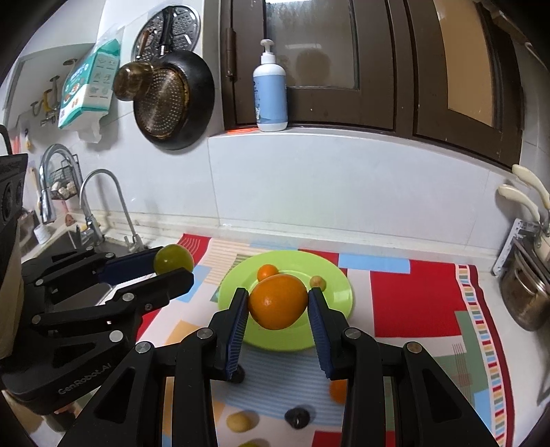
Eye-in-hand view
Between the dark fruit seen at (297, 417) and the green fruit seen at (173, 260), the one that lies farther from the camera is the dark fruit.
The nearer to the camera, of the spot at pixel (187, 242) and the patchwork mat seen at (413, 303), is the patchwork mat seen at (413, 303).
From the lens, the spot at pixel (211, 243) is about 47 cm away.
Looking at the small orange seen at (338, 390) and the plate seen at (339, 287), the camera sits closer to the small orange.
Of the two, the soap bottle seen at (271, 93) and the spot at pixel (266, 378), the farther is the soap bottle seen at (271, 93).
